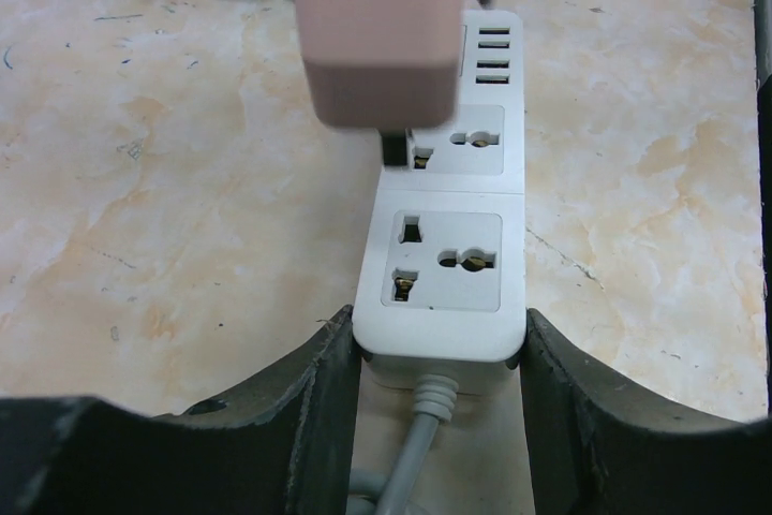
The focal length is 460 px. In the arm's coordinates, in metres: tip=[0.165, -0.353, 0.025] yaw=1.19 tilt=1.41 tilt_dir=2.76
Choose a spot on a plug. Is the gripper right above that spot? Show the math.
Plug: pixel (376, 59)
Going straight down, the gripper lands at: (440, 317)
Offset right in the picture ≈ -0.008 m
Offset up in the picture ≈ 0.000 m
Picture right, in the arm's axes = (cos(yaw), sin(yaw)) = (cos(1.19), sin(1.19)) = (0.372, 0.928)
Picture up, in the arm's axes = (-sin(yaw), cos(yaw)) = (-0.928, 0.372)
Move = offset right × picture right + offset up × picture up = -0.008 × (0.372, 0.928) + 0.000 × (-0.928, 0.372) = (-0.003, -0.007) m
New position = tip + move = (0.165, -0.353) + (-0.003, -0.007) = (0.162, -0.360) m
Distance to move = √((-0.003)² + (-0.007)²) = 0.008 m
Lined up (within 0.02 m)? 0.008 < 0.02, so yes
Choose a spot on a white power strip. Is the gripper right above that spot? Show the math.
White power strip: pixel (440, 274)
Going straight down, the gripper lands at: (440, 317)
Offset right in the picture ≈ 0.000 m
Offset up in the picture ≈ 0.004 m
Picture right, in the arm's axes = (cos(yaw), sin(yaw)) = (cos(1.19), sin(1.19)) = (0.372, 0.928)
Picture up, in the arm's axes = (-sin(yaw), cos(yaw)) = (-0.928, 0.372)
Move = offset right × picture right + offset up × picture up = 0.000 × (0.372, 0.928) + 0.004 × (-0.928, 0.372) = (-0.004, 0.001) m
New position = tip + move = (0.165, -0.353) + (-0.004, 0.001) = (0.161, -0.352) m
Distance to move = √((-0.004)² + 0.001²) = 0.004 m
Lined up (within 0.02 m)? 0.004 < 0.02, so yes
